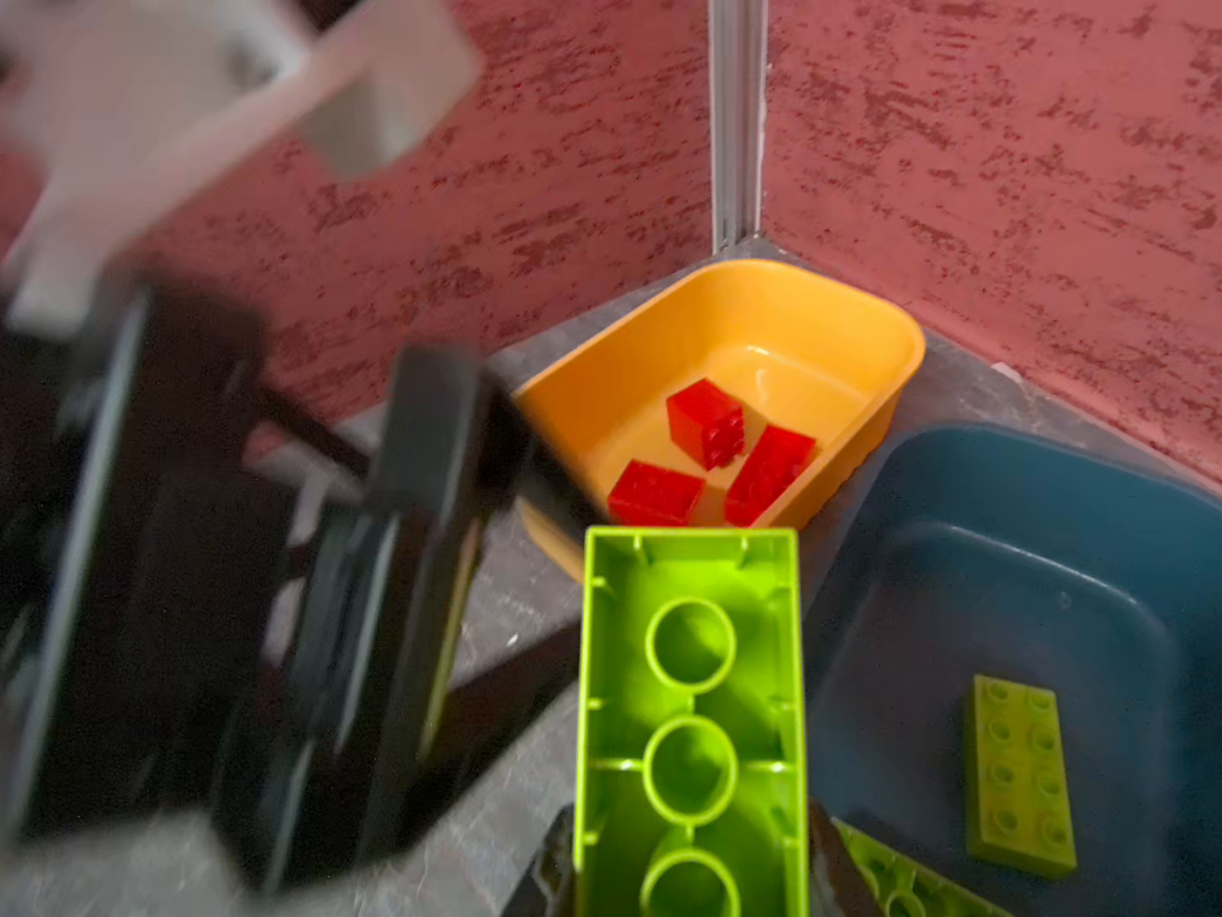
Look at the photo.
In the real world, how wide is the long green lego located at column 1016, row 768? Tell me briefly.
Roughly 3.5 centimeters.
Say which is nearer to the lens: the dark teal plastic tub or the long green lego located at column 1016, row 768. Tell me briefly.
The long green lego sits closer.
